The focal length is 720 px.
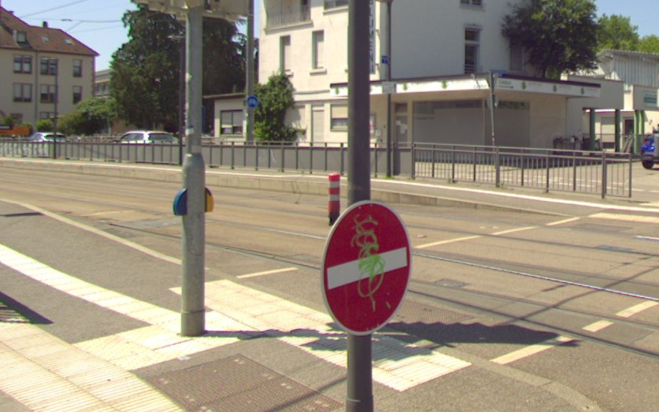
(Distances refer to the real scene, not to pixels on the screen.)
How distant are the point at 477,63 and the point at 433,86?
9.22 m

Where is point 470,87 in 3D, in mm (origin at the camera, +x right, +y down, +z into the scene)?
(5585, -4533, 27857)

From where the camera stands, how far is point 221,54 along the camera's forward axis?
2429 inches

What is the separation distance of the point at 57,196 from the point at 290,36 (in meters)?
23.8

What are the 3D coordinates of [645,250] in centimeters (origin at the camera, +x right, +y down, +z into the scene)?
(399, 57, 867)

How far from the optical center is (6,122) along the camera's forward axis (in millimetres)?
80377

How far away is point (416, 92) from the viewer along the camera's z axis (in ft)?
99.1

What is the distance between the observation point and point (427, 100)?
3272 cm

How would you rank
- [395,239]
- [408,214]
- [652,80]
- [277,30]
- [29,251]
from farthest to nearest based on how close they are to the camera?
1. [652,80]
2. [277,30]
3. [408,214]
4. [395,239]
5. [29,251]

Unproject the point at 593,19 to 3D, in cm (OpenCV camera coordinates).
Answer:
(1459, -1003, 3738)

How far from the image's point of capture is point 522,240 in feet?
32.1

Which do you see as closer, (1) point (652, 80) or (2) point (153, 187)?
(2) point (153, 187)

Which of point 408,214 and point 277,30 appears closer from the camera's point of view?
point 408,214

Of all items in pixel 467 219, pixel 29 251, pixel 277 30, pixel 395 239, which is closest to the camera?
pixel 29 251

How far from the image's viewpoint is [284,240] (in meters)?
10.3

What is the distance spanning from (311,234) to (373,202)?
4.65 meters

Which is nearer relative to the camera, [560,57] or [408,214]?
[408,214]

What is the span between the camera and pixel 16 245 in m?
9.40

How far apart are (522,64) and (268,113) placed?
48.3 ft

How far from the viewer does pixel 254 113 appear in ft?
138

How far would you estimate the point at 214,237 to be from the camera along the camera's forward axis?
10831 millimetres

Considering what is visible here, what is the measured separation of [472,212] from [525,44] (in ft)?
85.5

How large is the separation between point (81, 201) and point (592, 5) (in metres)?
28.5
